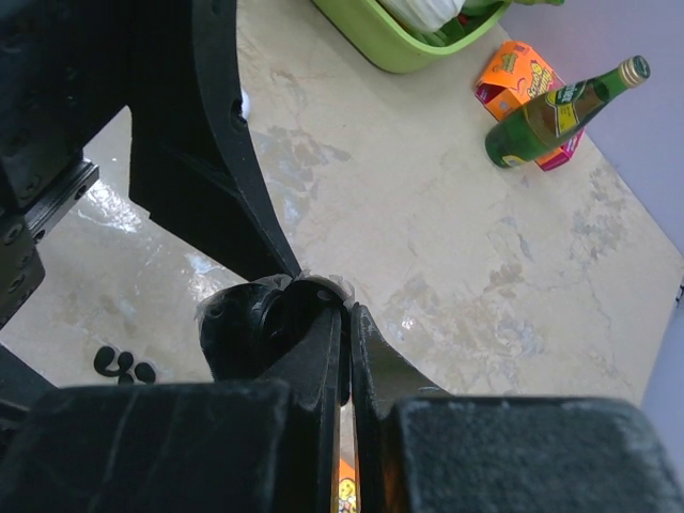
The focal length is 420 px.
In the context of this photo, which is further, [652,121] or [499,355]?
[652,121]

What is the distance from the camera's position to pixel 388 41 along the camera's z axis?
0.440 m

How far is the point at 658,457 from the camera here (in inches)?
1.21

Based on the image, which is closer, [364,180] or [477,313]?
[364,180]

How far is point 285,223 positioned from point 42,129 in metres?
0.326

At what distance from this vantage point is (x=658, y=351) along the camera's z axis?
633mm

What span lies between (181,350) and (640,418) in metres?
0.364

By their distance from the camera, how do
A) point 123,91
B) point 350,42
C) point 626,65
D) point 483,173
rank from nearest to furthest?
point 123,91 < point 626,65 < point 350,42 < point 483,173

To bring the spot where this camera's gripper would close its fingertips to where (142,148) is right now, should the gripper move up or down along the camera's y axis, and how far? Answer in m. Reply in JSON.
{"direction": "up", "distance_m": 0.052}

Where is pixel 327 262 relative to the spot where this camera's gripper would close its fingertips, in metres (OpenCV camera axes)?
(-0.022, -0.018, 0.274)

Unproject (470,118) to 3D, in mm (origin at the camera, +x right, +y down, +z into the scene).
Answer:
(158, -191, 552)

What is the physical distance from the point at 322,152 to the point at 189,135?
346mm

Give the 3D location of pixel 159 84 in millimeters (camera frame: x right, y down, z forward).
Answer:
(-46, -43, 100)

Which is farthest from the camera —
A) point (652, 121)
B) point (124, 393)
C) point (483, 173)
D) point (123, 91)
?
point (652, 121)

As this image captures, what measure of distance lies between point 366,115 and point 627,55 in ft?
1.197

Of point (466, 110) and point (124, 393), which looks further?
point (466, 110)

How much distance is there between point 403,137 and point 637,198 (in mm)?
452

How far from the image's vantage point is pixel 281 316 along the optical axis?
13.2 cm

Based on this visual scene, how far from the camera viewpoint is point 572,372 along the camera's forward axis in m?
0.542

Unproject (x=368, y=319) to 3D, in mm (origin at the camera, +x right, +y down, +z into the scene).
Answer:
(5, 17, 126)

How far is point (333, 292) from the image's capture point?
134 millimetres

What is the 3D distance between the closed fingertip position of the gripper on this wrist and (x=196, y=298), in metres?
0.253

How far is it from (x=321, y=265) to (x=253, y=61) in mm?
223

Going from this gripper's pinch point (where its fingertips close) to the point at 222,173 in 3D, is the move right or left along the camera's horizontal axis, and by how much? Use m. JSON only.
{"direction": "left", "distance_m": 0.035}

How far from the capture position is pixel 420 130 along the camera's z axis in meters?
0.510

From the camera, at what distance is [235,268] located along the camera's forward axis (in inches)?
6.31

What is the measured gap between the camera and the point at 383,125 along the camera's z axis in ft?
1.598
